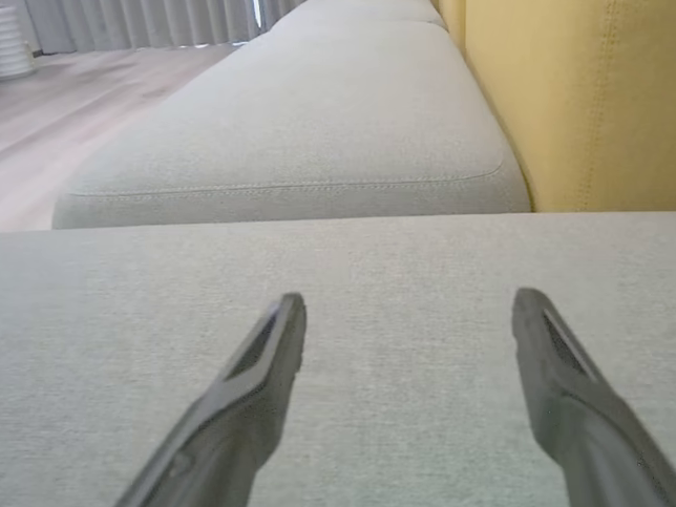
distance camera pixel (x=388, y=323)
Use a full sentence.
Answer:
Measured from the camera, pixel (x=388, y=323) is 0.263 metres away.
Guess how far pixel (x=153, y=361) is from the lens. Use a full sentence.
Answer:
Pixel (x=153, y=361) is at a depth of 0.259 metres.
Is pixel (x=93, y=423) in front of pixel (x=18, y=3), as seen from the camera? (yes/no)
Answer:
yes
